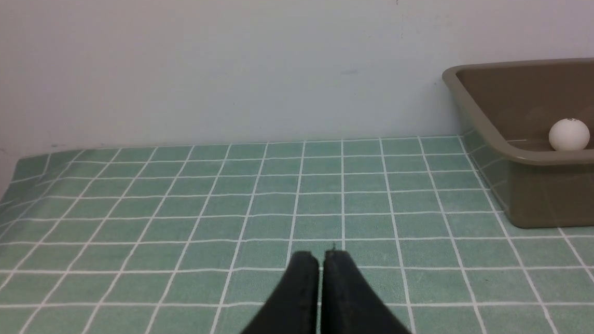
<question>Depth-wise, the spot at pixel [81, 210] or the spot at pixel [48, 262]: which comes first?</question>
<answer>the spot at pixel [48, 262]</answer>
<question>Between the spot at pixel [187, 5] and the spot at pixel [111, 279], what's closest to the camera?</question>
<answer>the spot at pixel [111, 279]</answer>
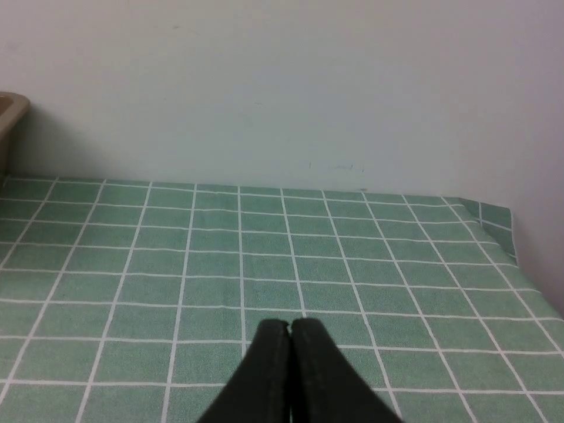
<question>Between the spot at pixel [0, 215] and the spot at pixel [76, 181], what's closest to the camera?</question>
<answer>the spot at pixel [0, 215]</answer>
